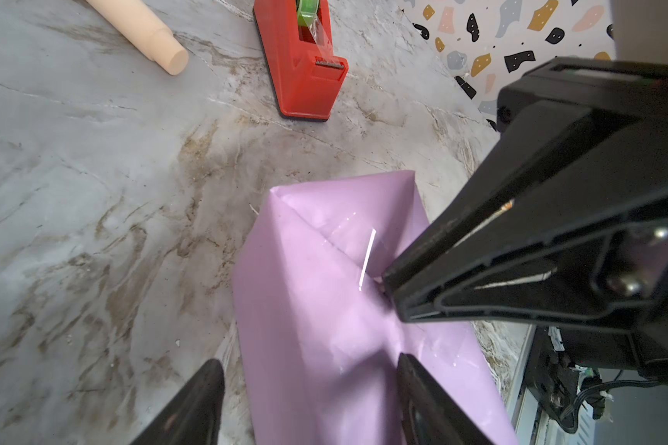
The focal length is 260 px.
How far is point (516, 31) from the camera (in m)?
0.467
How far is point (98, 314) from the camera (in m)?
0.164
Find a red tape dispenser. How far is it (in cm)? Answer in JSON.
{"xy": [291, 6], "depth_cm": 25.2}
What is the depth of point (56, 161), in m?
0.183
